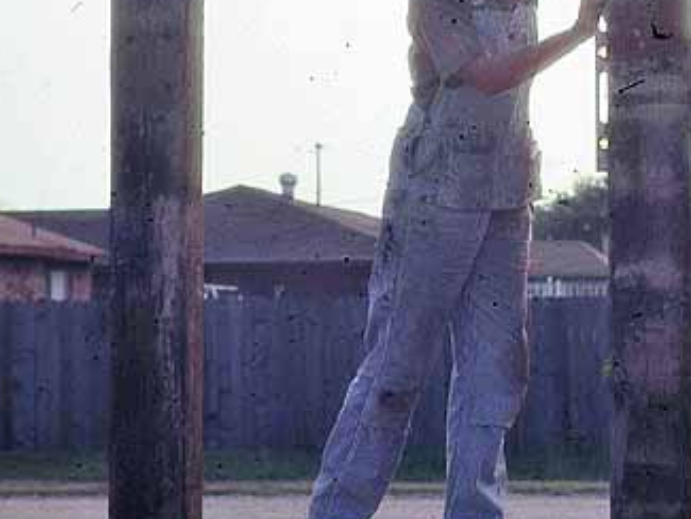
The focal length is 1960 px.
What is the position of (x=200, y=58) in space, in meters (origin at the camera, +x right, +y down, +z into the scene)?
(-0.33, -0.45, 4.45)

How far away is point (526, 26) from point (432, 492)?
13.7 meters

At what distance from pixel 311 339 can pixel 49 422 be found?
385cm

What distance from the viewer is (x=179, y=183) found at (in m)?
4.37

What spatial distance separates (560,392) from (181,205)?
64.2ft

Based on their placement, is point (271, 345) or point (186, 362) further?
point (271, 345)

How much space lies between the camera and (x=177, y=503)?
14.3 ft

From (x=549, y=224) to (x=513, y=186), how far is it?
6367cm

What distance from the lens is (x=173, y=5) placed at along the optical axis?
14.4ft

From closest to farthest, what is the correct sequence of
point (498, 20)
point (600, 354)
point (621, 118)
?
point (621, 118), point (498, 20), point (600, 354)

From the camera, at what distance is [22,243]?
109 feet

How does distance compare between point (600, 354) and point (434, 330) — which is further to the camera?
point (600, 354)

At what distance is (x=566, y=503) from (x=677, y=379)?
13643 millimetres

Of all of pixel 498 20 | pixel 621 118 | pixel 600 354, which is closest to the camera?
pixel 621 118

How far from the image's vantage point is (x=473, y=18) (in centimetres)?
535

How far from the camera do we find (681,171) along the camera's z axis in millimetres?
4116

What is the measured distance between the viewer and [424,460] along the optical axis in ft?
74.0

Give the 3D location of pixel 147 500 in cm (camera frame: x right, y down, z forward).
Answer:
(-44, 53, 437)

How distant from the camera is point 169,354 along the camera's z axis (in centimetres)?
436

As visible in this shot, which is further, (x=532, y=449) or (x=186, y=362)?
(x=532, y=449)

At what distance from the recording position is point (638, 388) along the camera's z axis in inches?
162

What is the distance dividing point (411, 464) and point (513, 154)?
1696 cm

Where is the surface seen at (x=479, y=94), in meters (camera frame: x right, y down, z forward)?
(0.37, -0.45, 5.34)
